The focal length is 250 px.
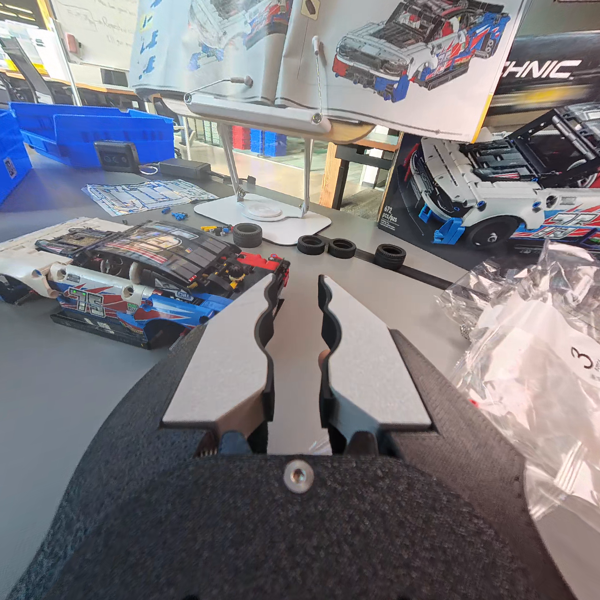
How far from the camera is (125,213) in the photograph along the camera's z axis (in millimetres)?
421

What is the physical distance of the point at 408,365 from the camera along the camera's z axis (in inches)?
3.11

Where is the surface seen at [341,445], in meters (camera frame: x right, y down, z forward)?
(0.027, 0.095, 0.164)

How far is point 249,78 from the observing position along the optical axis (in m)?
0.327

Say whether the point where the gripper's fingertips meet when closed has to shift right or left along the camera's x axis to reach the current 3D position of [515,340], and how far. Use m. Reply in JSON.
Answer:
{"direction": "right", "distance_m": 0.179}

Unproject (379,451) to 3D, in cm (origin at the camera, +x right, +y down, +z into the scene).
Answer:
(2.0, 3.9, 6.4)

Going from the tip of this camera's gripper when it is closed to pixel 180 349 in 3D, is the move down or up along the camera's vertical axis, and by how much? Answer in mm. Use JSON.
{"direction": "down", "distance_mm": 31}

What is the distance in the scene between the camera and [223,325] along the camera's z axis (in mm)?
94

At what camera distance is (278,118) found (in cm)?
32.9

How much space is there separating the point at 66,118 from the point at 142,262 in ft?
1.988

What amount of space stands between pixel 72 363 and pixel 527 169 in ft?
1.661

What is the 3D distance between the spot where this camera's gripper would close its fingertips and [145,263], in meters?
0.127

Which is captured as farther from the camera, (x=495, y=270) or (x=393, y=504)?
(x=495, y=270)

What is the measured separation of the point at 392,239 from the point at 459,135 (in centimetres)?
17.9

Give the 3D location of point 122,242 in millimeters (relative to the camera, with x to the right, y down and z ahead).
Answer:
(-148, -48, 210)

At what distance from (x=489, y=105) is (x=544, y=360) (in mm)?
297

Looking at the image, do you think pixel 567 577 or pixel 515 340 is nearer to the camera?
pixel 567 577

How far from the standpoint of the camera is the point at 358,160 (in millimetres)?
1580

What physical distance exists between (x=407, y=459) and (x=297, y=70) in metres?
0.420

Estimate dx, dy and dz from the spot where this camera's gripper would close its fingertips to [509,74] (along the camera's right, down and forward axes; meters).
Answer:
(0.241, -0.245, 0.137)

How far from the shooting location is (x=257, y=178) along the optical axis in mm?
3353

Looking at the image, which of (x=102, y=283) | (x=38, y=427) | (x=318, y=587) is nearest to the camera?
(x=318, y=587)

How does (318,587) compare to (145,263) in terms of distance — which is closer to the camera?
(318,587)

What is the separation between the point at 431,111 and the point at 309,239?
0.722ft

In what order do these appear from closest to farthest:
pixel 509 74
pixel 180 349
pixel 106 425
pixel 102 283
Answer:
pixel 106 425
pixel 180 349
pixel 102 283
pixel 509 74

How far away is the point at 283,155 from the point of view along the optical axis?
4864 mm

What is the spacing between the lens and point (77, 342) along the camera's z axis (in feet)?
0.696
